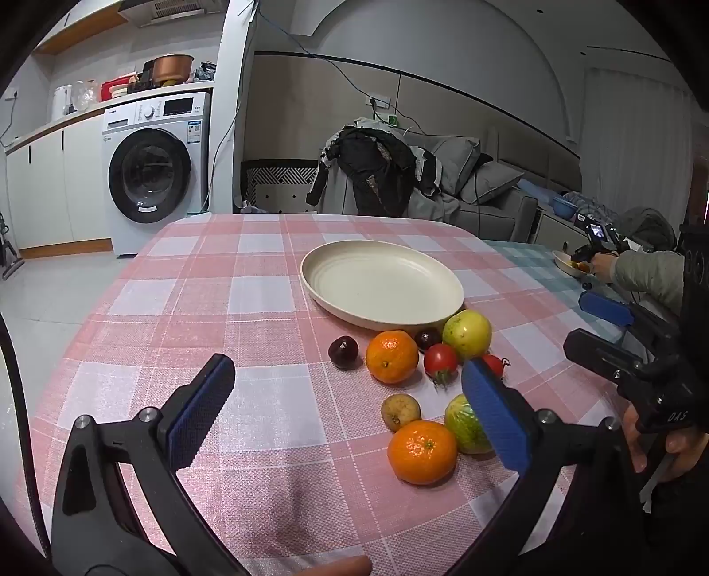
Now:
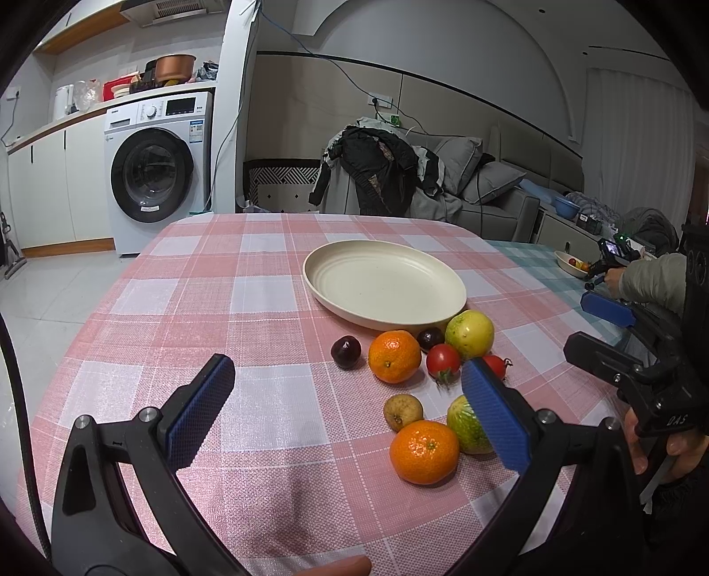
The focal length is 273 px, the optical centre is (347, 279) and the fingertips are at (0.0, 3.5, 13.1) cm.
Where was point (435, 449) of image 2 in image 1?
[433, 449]
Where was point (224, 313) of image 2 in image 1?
[222, 313]
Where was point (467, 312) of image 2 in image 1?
[464, 312]
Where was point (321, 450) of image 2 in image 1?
[319, 451]
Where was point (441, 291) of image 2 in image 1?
[439, 291]
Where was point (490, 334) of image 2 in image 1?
[488, 334]
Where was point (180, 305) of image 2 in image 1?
[178, 305]
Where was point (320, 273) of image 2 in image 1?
[318, 273]
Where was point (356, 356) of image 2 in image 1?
[353, 356]
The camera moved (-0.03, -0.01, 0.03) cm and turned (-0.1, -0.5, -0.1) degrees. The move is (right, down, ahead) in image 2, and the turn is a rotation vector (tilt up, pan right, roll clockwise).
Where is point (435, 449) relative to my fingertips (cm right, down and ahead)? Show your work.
Match in image 1: (433, 449)
Lens distortion: too large to triangulate
Depth: about 12.4 cm
Right of the camera: about 4.9 cm
Down from the camera: about 9.4 cm
From the fingertips = (right, down, depth) - fingertips = (4.9, 9.4, 12.4) - (0.0, 3.5, 13.1) = (4.9, 5.9, -0.7) cm
Between the fingers? no
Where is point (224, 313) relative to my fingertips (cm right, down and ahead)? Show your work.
Match in image 1: (222, 313)
Lens distortion: small
Without the rotation = (222, 313) rotated by (0.1, 0.5, 0.1) degrees = (225, 312)
Shift in x = 225 - 224 = 1 px, too small to triangulate
Depth: about 26.5 cm
Right of the camera: about -12.9 cm
Down from the camera: about 3.6 cm
From the fingertips = (right, down, depth) - fingertips = (-12.9, 3.6, 26.5) - (0.0, 3.5, 13.1) = (-12.9, 0.1, 13.4) cm
Between the fingers? no
